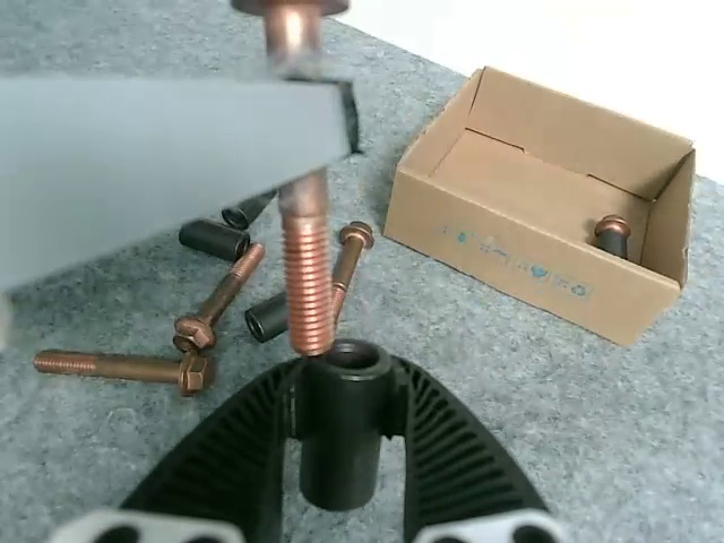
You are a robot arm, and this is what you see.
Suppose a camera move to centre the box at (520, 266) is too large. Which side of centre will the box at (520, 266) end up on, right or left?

Left

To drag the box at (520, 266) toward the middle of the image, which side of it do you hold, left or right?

Left

